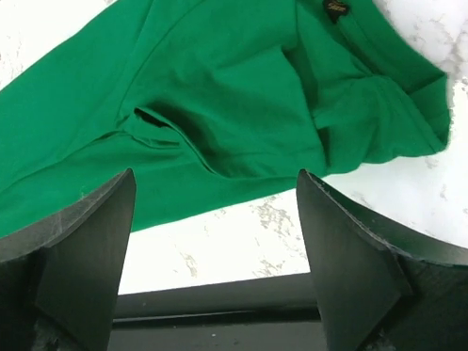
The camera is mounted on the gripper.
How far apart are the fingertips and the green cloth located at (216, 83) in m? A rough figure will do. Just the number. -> 0.15
